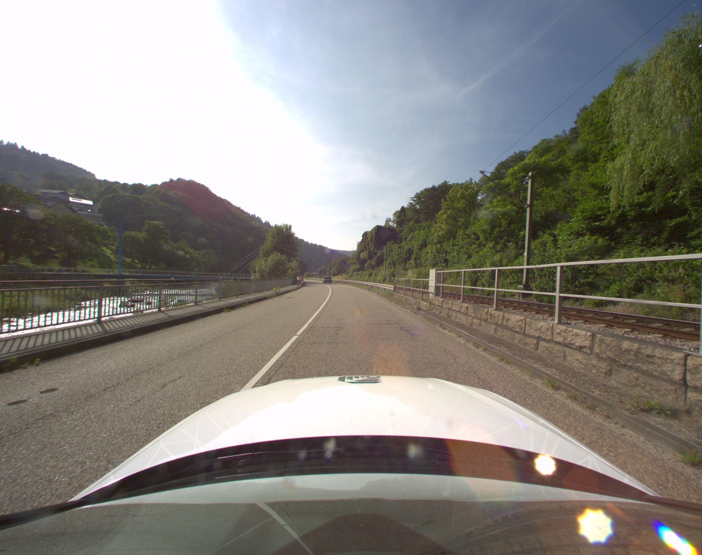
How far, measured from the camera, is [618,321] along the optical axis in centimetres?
765

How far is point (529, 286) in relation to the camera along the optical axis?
50.1 feet

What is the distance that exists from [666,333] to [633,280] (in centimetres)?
612

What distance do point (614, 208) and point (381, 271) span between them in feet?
165

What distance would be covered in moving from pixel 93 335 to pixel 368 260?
221ft

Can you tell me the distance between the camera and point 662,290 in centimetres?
903

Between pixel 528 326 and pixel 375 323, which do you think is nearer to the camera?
pixel 528 326

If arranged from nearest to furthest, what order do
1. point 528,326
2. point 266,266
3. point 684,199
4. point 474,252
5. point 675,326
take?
point 528,326 → point 675,326 → point 684,199 → point 474,252 → point 266,266

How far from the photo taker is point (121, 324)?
7444 millimetres

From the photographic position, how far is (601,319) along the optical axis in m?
7.98

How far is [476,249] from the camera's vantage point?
1099 inches

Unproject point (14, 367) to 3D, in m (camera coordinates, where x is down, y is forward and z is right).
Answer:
(1.54, 4.46, -5.79)

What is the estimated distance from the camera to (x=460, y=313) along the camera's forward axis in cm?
834

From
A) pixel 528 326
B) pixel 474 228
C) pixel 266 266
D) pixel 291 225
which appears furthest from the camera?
pixel 291 225

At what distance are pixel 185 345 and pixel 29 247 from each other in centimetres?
9753

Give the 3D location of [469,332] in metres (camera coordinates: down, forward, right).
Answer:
(1.42, 6.70, 2.89)

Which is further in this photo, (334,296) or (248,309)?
(334,296)

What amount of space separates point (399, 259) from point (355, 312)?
3835cm

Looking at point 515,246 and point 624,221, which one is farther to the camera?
point 515,246

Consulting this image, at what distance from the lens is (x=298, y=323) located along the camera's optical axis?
28.7 ft

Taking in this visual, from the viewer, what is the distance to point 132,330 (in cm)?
694

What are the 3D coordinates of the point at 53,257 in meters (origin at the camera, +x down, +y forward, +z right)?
(-5.28, 75.53, -87.04)

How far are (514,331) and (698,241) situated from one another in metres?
12.0
